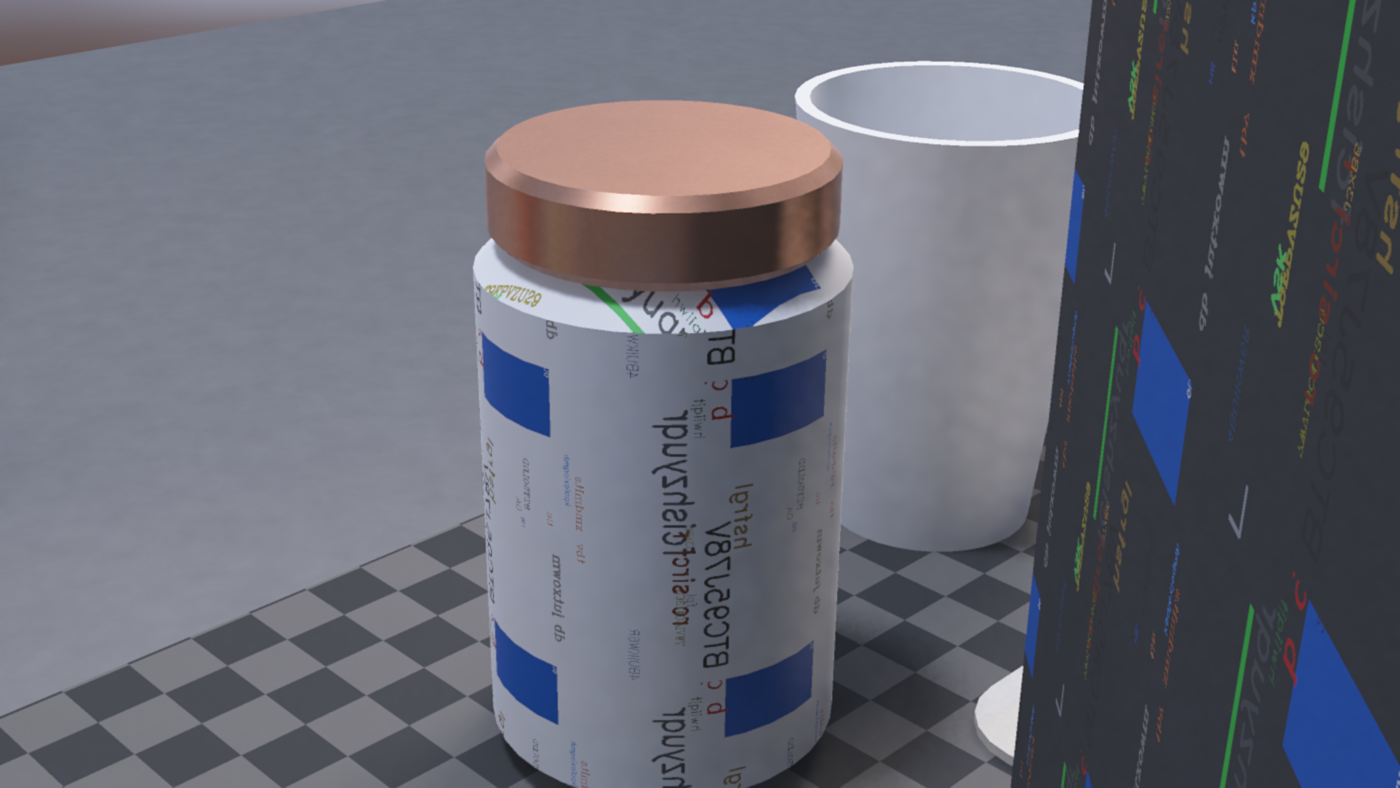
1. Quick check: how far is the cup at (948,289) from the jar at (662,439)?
approximately 0.106 meters
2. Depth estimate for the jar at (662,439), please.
approximately 0.267 meters
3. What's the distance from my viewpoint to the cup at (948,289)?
approximately 0.353 meters
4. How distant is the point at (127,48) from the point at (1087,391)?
approximately 4.904 meters
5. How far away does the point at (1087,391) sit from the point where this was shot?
approximately 0.241 meters
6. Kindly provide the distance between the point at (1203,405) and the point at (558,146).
approximately 0.130 meters
